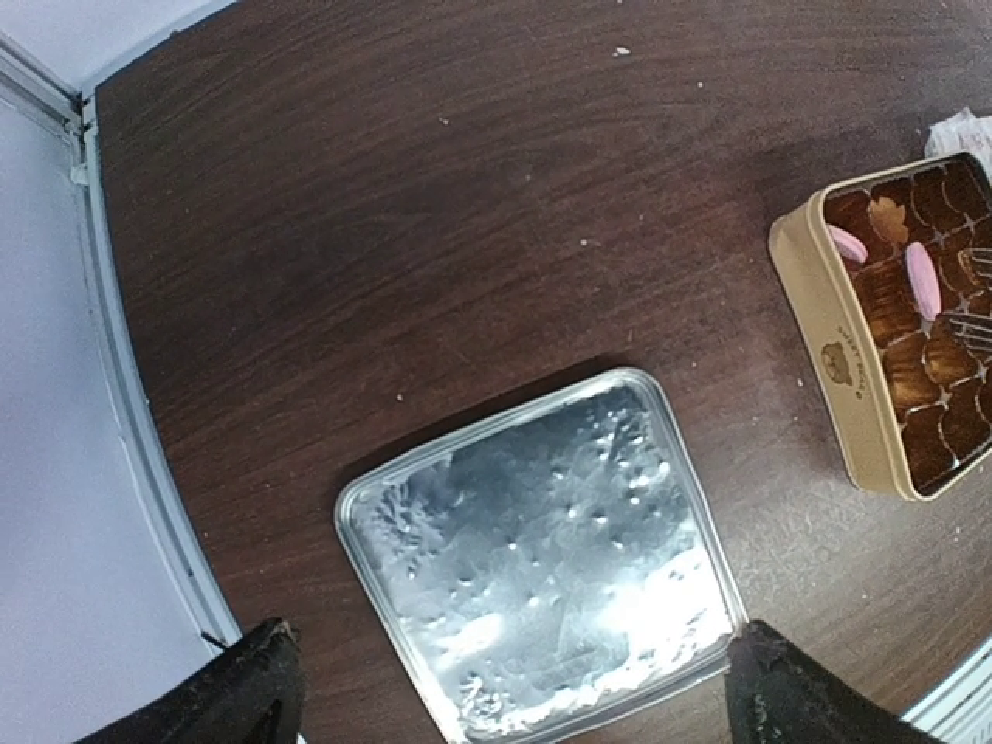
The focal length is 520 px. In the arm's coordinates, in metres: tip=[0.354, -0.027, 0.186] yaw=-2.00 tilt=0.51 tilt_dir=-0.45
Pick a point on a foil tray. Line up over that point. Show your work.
Foil tray: pixel (535, 554)
Spot straight below the gripper: (510, 516)
Gap right in the image: about 0.014 m
Gap up in the image: about -0.021 m
Image right, in the arm's axes = (cos(yaw), sin(yaw)) = (cos(-2.00), sin(-2.00)) = (-0.416, -0.909)
Image up, in the arm's axes = (-sin(yaw), cos(yaw)) = (0.909, -0.416)
Move = gap right * image right + gap up * image up = 0.014 * (-0.416, -0.909) + (-0.021) * (0.909, -0.416) = (-0.025, -0.004) m
Target = tip + move = (0.354, -0.027) + (-0.025, -0.004) = (0.329, -0.031) m
Length of the move = sqrt((-0.025)^2 + (-0.004)^2) = 0.025 m
Lined up to begin with (within 0.02 m)? 0.025 >= 0.02, so no
